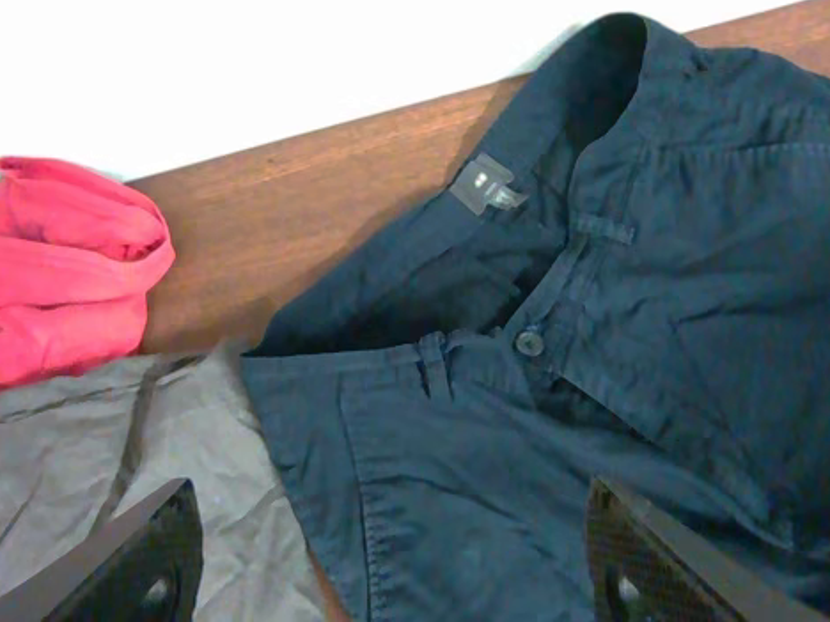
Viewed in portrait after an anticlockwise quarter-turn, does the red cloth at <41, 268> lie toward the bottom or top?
bottom

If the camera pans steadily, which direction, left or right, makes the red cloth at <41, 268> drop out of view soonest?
right

